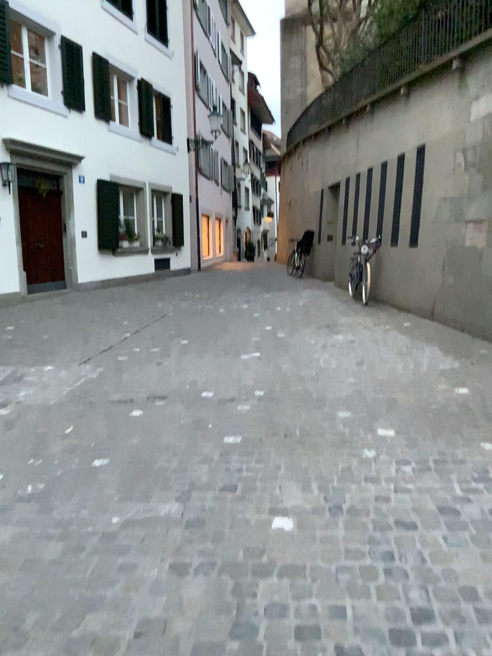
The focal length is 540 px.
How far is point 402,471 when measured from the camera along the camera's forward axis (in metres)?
2.96

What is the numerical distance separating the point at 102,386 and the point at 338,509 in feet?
9.58

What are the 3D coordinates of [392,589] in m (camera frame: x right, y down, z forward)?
(0.53, 0.97, 1.97)

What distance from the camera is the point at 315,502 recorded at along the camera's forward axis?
2639 mm

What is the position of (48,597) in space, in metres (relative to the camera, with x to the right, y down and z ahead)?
(-0.72, 1.02, 2.00)

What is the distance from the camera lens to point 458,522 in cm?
242

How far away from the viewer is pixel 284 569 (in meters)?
2.12

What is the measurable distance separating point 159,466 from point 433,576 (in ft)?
5.34

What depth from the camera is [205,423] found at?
386 centimetres

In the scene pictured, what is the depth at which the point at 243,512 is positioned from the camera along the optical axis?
256cm

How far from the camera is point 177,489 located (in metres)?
2.83

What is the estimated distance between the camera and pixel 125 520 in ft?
8.33

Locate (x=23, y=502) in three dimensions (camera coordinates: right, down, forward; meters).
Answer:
(-1.13, 0.93, 2.79)

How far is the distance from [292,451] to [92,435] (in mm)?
1390

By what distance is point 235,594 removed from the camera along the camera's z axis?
6.47ft

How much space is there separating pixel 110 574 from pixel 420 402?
2759 millimetres
